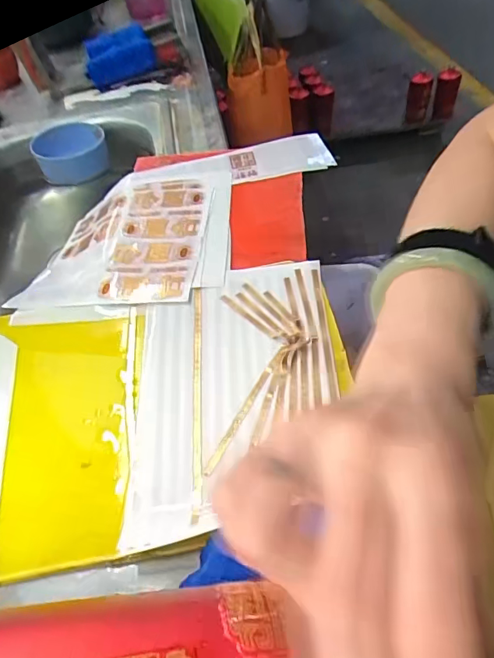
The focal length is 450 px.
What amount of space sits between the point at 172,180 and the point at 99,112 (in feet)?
1.03

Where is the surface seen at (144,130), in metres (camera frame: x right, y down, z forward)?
(-0.160, -0.311, 0.701)

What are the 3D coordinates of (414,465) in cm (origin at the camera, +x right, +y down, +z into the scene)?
(5.0, 4.0, 13.3)

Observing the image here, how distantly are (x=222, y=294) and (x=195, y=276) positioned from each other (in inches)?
1.56

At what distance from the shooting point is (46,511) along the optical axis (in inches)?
12.54

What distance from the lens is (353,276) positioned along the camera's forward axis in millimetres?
1069

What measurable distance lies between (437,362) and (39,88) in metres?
0.86

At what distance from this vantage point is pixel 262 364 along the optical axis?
1.254 ft

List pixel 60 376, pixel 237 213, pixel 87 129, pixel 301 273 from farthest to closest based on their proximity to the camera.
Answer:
pixel 87 129 > pixel 237 213 > pixel 301 273 > pixel 60 376

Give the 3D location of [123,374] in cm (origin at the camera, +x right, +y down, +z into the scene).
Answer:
(-10.3, 3.8, 37.6)

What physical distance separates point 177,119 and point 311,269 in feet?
1.45

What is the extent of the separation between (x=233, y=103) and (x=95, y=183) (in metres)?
0.47

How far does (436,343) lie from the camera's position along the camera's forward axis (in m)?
0.22

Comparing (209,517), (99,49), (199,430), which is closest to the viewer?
(209,517)

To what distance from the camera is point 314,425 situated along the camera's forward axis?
157mm

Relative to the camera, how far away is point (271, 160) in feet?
1.86

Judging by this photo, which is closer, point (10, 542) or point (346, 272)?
point (10, 542)

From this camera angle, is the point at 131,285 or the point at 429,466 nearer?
the point at 429,466

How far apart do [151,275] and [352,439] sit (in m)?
0.35

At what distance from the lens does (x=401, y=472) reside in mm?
131

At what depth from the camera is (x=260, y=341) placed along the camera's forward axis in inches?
15.42

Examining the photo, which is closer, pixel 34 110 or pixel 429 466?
pixel 429 466

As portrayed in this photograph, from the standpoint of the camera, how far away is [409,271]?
0.837 ft
